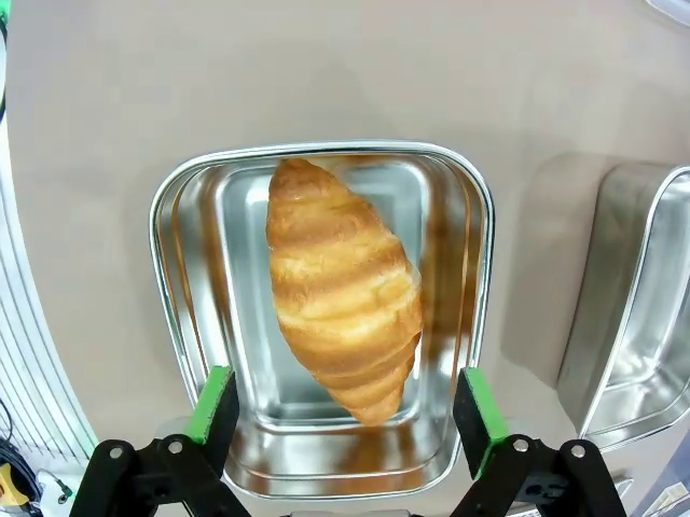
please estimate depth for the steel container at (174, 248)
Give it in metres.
Close to 0.147m.
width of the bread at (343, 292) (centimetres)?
Looks like 6.1cm.
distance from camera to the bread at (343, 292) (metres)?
It's roughly 0.154m from the lens.
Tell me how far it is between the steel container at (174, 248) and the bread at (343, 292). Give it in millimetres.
71mm
